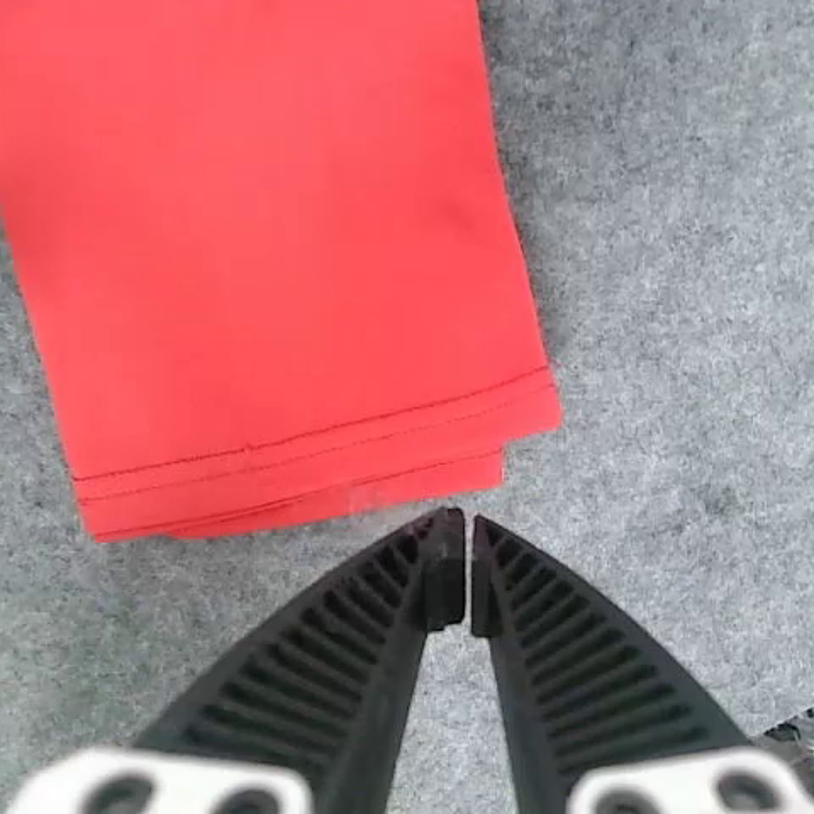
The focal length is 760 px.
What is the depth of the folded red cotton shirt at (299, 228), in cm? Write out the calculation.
True span: about 14.5 cm
Edge pixels: (20, 285), (504, 187)
Span in pixels = sqrt((504 - 20)^2 + (285 - 187)^2) = 494 px
Depth = focal length * true span / span in pixels = 760 * 14.5 / 494 = 22.3 cm
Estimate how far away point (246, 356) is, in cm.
23.4
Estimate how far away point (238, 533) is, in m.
0.27
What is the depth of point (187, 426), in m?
0.23
